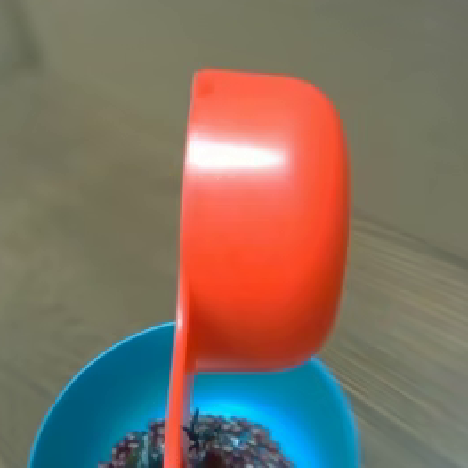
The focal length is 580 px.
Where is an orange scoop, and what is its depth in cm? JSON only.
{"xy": [266, 152], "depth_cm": 9.4}
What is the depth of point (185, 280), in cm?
9.6
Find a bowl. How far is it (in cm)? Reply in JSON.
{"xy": [109, 403], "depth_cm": 35.3}
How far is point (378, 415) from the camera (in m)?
0.396
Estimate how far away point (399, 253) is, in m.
0.502
